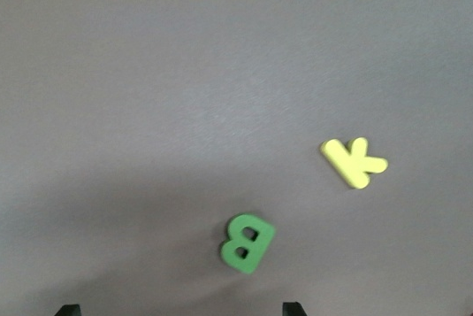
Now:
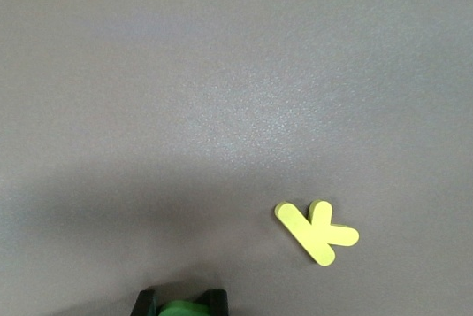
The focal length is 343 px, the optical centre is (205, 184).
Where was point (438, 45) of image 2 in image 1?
[447, 14]
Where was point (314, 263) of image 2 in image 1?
[352, 187]
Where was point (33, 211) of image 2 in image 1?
[128, 151]
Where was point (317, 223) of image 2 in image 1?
[355, 155]
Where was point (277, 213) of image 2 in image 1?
[323, 148]
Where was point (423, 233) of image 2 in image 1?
[435, 163]
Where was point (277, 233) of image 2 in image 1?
[322, 165]
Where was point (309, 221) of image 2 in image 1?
[349, 154]
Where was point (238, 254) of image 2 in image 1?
[292, 182]
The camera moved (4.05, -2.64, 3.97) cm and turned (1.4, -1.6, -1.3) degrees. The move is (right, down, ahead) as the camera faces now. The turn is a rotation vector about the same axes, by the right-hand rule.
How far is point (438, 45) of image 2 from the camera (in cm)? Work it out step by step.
Same point in image 1: (447, 14)
Lens distortion: small
Corrected for the turn = (447, 14) rotated by (-1.4, 1.6, 1.3) degrees = (462, 27)
Disparity in x = 462 - 438 = 24 px
Pixels from centre = 462 - 205 = 257 px
Depth = (focal length * move right - pixels from centre * move ahead) / disparity = (343 * 4.05 - 257 * 3.97) / 24 = (1389.15 - 1020.29) / 24 = 368.86 / 24 = 15.4 cm
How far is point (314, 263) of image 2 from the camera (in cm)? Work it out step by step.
Same point in image 1: (352, 187)
Lens distortion: small
Corrected for the turn = (352, 187) rotated by (-1.4, 1.6, 1.3) degrees = (363, 199)
Disparity in y = 199 - 263 = -64 px
Pixels from centre = 199 - 184 = 15 px
Depth = (focal length * move down - pixels from centre * move ahead) / disparity = (343 * (-2.64) - 15 * 3.97) / (-64) = (-905.52 - 59.55) / (-64) = -965.07 / (-64) = 15.1 cm
